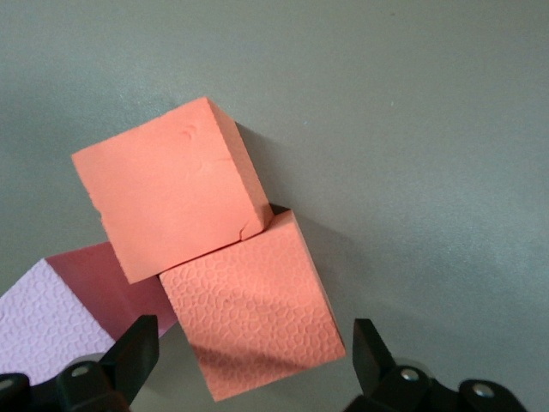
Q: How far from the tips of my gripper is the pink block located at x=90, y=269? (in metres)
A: Approximately 0.084 metres.
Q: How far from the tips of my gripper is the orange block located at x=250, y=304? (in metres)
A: Approximately 0.040 metres.
